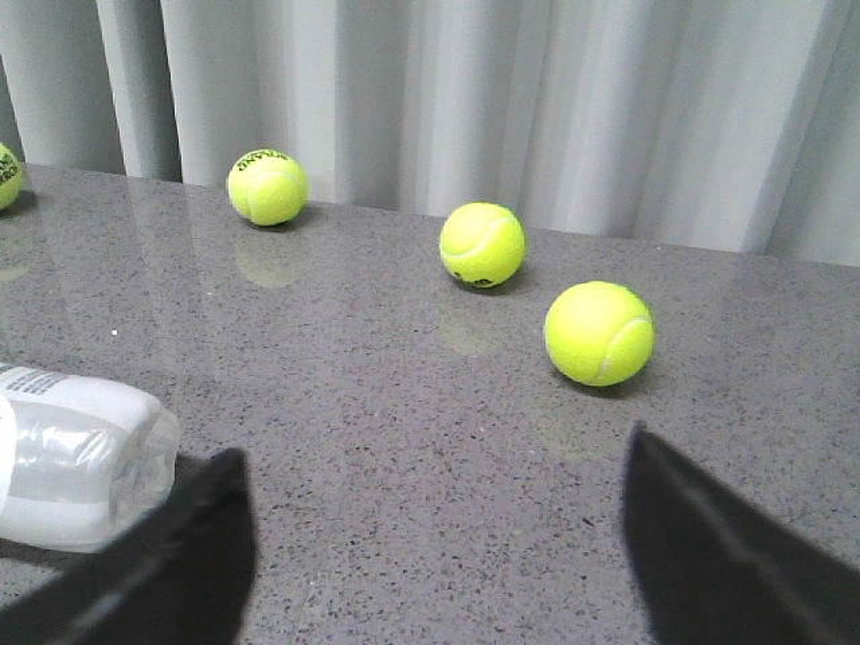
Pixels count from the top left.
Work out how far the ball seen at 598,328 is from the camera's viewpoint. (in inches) 16 in
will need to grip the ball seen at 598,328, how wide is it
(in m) 0.07 m
